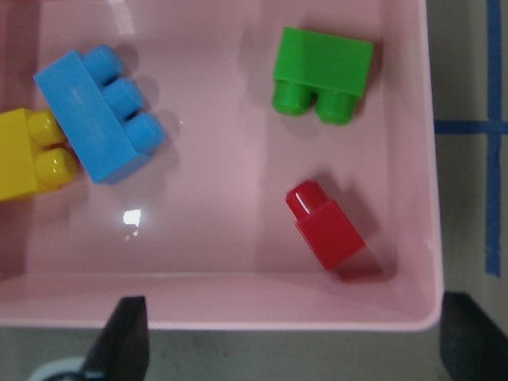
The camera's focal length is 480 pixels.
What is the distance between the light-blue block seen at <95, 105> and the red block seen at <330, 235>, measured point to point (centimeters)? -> Approx. 18.9 centimeters.
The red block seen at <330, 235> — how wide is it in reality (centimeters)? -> Approx. 3.0 centimeters.
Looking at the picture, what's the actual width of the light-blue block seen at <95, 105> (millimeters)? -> Approx. 60 millimeters.
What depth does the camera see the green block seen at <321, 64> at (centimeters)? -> Approx. 33.0 centimeters.
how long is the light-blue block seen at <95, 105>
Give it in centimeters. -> Approx. 9.8 centimeters.
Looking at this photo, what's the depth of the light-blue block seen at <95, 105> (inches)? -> Approx. 13.7 inches.
